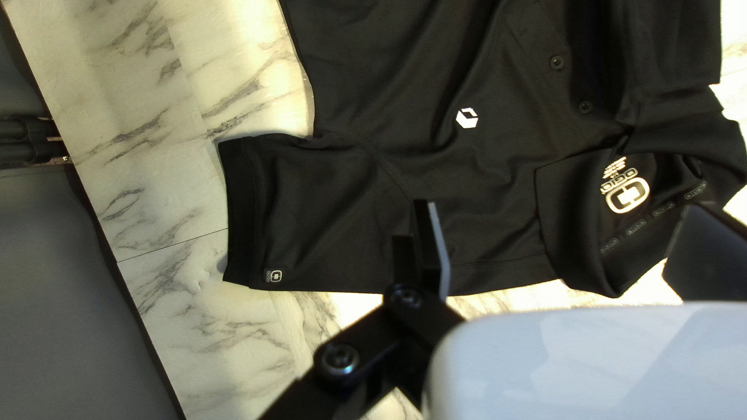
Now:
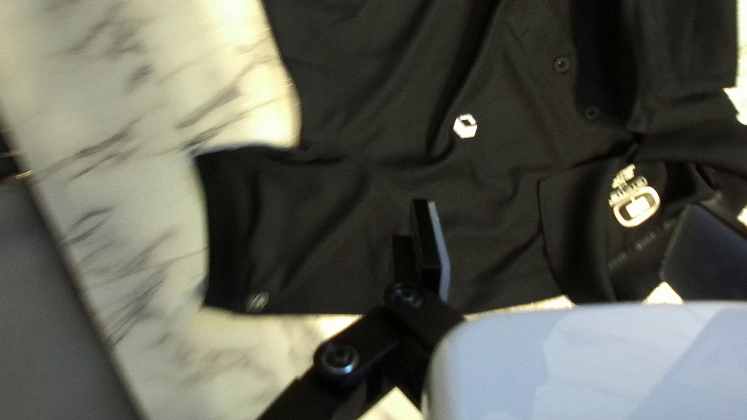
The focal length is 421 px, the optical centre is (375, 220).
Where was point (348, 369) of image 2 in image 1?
on the gripper
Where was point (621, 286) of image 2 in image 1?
[612, 270]
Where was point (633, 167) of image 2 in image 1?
[624, 158]
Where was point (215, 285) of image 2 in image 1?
[234, 262]
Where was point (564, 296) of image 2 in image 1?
[559, 280]
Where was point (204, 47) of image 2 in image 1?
[229, 43]
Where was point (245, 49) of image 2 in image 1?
[266, 45]
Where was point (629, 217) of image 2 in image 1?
[620, 205]
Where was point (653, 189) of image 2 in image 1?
[642, 179]
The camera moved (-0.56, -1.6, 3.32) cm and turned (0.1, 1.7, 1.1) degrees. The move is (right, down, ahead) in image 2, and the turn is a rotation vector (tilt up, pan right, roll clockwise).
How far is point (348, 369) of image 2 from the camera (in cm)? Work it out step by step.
Match in image 1: it moves with the camera, so can't triangulate
Estimated depth ≈ 8.9 cm
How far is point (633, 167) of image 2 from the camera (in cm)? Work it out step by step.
Match in image 1: (624, 158)
Lens distortion: small
Corrected for the turn = (624, 158) rotated by (-0.1, -1.7, -1.1) degrees = (606, 155)
Parallax in x = 606 - 633 = -27 px
Pixels from centre = 606 - 375 = 231 px
Depth = (focal length * move right - pixels from centre * move ahead) / parallax = (421 * (-0.56) - 231 * 3.32) / (-27) = (-235.76 - 766.92) / (-27) = -1002.68 / (-27) = 37.1 cm
